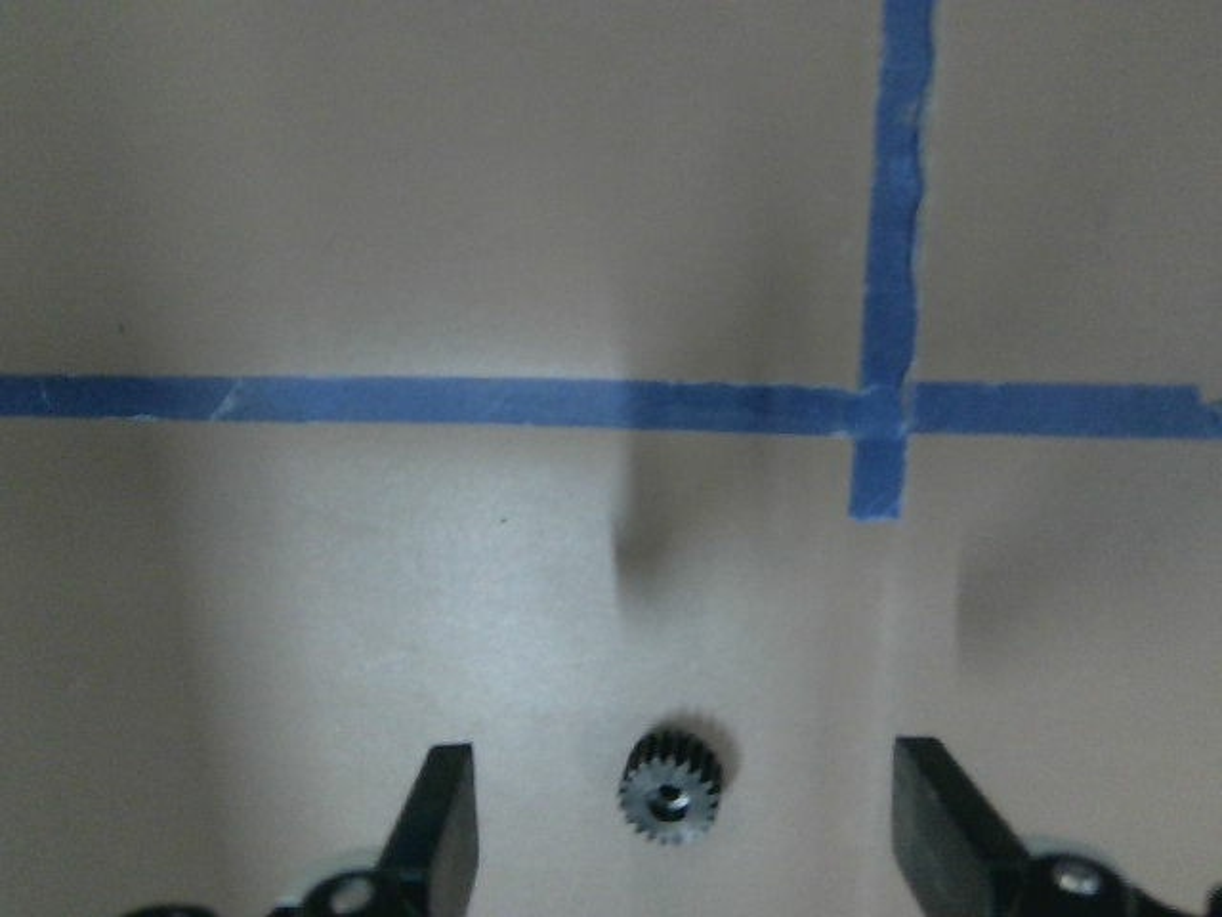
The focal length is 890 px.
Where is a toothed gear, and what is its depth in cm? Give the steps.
Pixel: (673, 772)
Edges: (625, 772), (719, 803)
Size in pixels = √((719 − 625)² + (803 − 772)²) = 99 px
Physical size ≈ 2.2 cm
Depth = focal length × physical size / size in pixels = 890 × 2.2 / 99 = 19.8 cm
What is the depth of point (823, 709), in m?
0.188
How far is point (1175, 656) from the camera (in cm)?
17.3
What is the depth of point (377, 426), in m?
0.191
